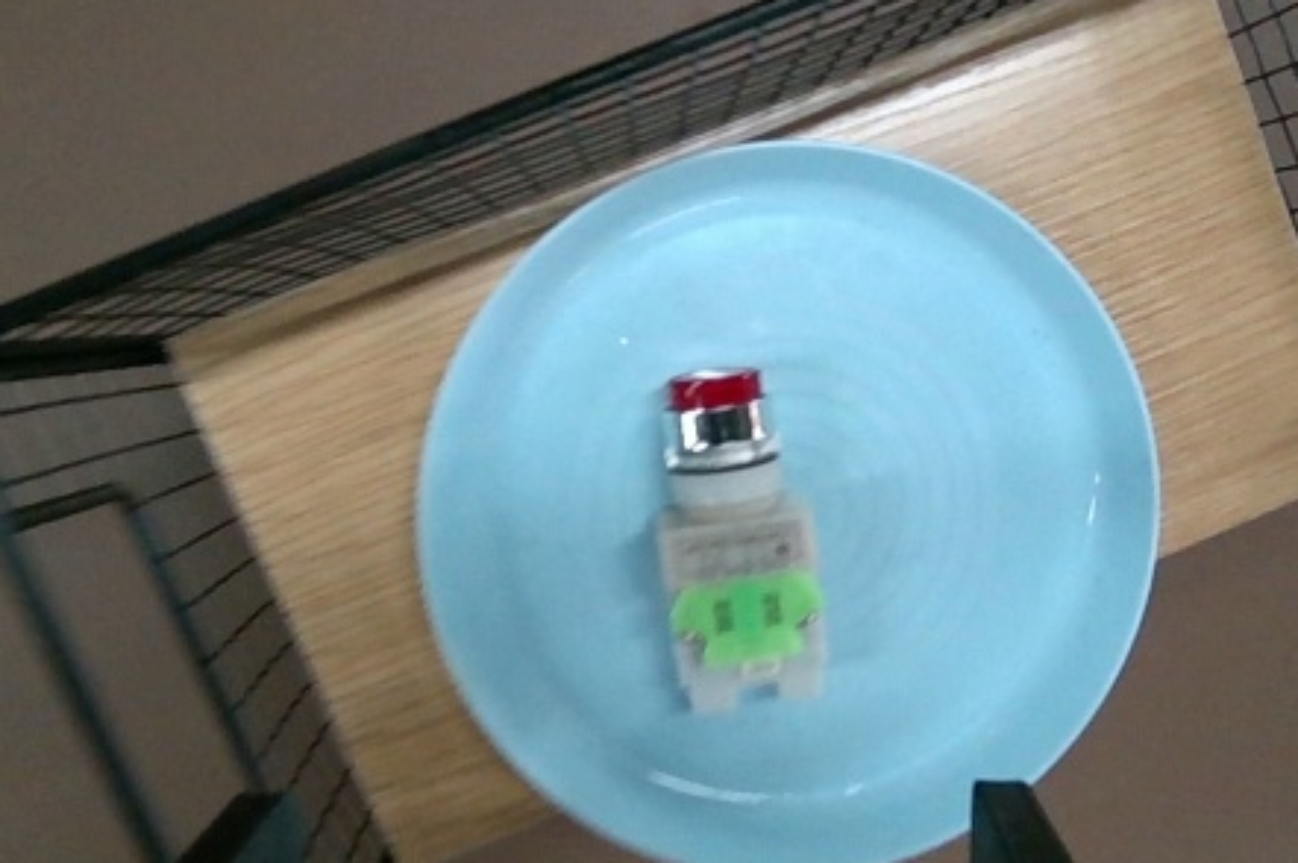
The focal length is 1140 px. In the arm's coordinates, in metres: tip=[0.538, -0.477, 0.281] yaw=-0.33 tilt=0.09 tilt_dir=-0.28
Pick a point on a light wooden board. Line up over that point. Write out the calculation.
Light wooden board: at (1093, 107)
Where the gripper would land: (631, 587)
Gap right in the picture ≈ 0.119 m
Gap up in the picture ≈ 0.120 m
Picture right, in the arm's axes = (cos(yaw), sin(yaw)) = (cos(-0.33), sin(-0.33)) = (0.946, -0.324)
Picture up, in the arm's axes = (-sin(yaw), cos(yaw)) = (0.324, 0.946)
Move = gap right × picture right + gap up × picture up = 0.119 × (0.946, -0.324) + 0.120 × (0.324, 0.946) = (0.151, 0.075) m
Goal = tip + move = (0.538, -0.477) + (0.151, 0.075) = (0.689, -0.402) m
Length of the move = √(0.151² + 0.075²) = 0.169 m
Already lined up (within 0.02 m)? 0.169 ≥ 0.02, so no
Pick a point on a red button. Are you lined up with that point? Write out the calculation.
Red button: at (715, 386)
Where the gripper would land: (631, 587)
Gap right in the picture ≈ 0.021 m
Gap up in the picture ≈ 0.052 m
Picture right, in the arm's axes = (cos(yaw), sin(yaw)) = (cos(-0.33), sin(-0.33)) = (0.946, -0.324)
Picture up, in the arm's axes = (-sin(yaw), cos(yaw)) = (0.324, 0.946)
Move = gap right × picture right + gap up × picture up = 0.021 × (0.946, -0.324) + 0.052 × (0.324, 0.946) = (0.037, 0.042) m
Goal = tip + move = (0.538, -0.477) + (0.037, 0.042) = (0.575, -0.435) m
Length of the move = √(0.037² + 0.042²) = 0.056 m
Lined up (within 0.02 m)? 0.056 ≥ 0.02, so no
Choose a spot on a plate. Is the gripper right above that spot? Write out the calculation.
Plate: at (950, 377)
Where the gripper would land: (631, 587)
Gap right in the picture ≈ 0.080 m
Gap up in the picture ≈ 0.053 m
Picture right, in the arm's axes = (cos(yaw), sin(yaw)) = (cos(-0.33), sin(-0.33)) = (0.946, -0.324)
Picture up, in the arm's axes = (-sin(yaw), cos(yaw)) = (0.324, 0.946)
Move = gap right × picture right + gap up × picture up = 0.080 × (0.946, -0.324) + 0.053 × (0.324, 0.946) = (0.093, 0.024) m
Goal = tip + move = (0.538, -0.477) + (0.093, 0.024) = (0.631, -0.453) m
Length of the move = √(0.093² + 0.024²) = 0.096 m
Lined up (within 0.02 m)? 0.096 ≥ 0.02, so no
